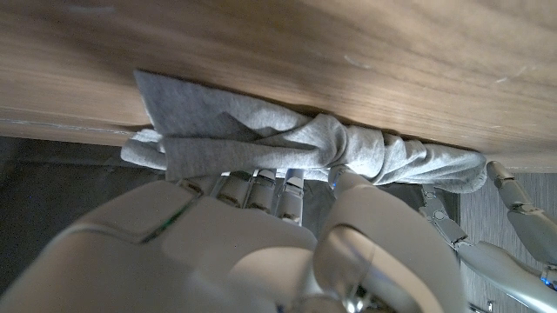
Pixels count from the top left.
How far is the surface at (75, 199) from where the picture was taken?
0.450 m
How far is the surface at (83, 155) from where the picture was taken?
0.458 m
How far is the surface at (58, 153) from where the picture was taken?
0.445 m
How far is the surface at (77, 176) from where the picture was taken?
0.453 m
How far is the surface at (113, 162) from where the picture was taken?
0.475 m
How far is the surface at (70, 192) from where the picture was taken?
0.448 m
